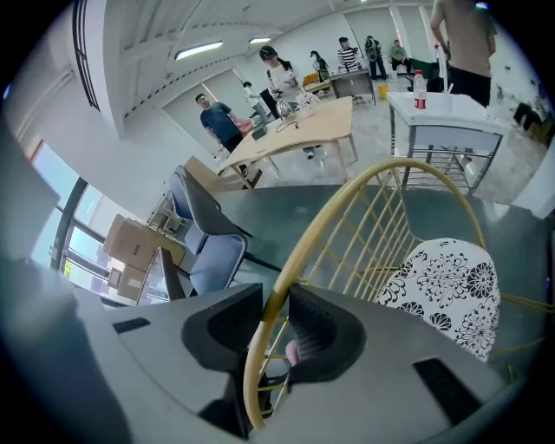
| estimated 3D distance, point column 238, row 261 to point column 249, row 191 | 123 centimeters |
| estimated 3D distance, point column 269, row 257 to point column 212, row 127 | 242 centimeters |
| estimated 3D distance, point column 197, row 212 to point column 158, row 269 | 47 centimeters |
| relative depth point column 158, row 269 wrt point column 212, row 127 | -140 centimeters |
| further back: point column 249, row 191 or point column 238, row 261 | point column 249, row 191 |
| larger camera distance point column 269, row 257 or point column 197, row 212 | point column 269, row 257 |
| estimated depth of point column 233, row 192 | 186 centimeters |
